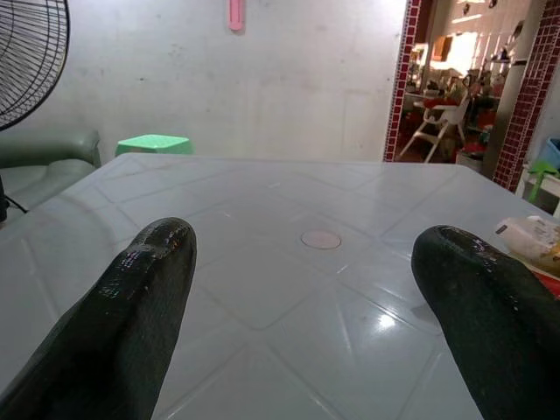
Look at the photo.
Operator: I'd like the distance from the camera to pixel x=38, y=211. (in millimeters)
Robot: Pixel x=38, y=211 has a depth from the camera of 472 millimeters.
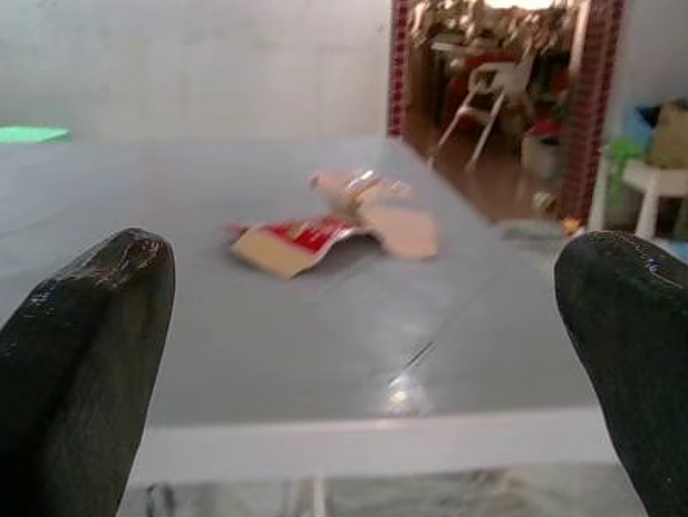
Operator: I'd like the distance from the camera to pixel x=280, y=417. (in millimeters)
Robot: Pixel x=280, y=417 has a depth from the camera of 358 millimeters.
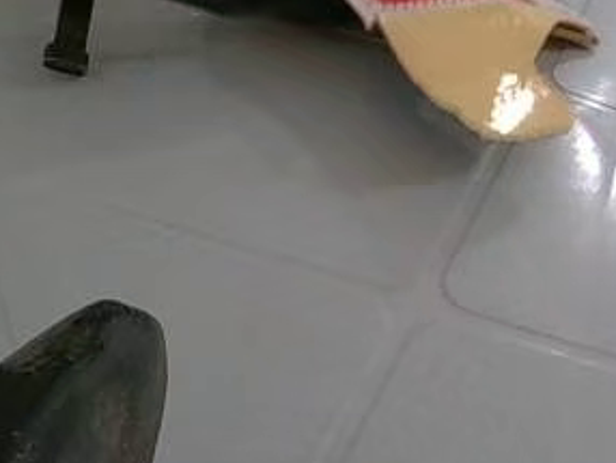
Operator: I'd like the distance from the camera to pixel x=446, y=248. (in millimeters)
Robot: Pixel x=446, y=248 has a depth from the camera of 224 millimeters.
